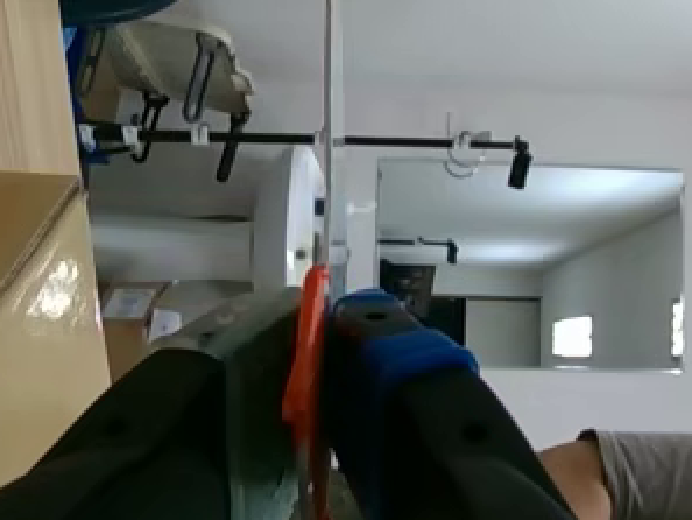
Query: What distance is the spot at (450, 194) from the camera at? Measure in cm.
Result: approximately 273.3 cm
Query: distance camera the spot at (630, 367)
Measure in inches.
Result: approximately 100.0 in
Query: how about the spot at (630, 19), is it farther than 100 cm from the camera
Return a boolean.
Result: true
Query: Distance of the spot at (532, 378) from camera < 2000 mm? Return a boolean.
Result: false
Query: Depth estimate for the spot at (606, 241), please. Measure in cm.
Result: approximately 287.2 cm
